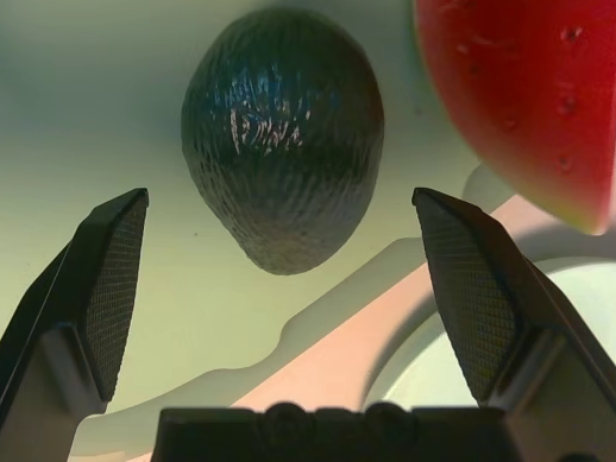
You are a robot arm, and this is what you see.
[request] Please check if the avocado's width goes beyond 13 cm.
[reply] nope
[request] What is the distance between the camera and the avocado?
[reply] about 12.5 cm
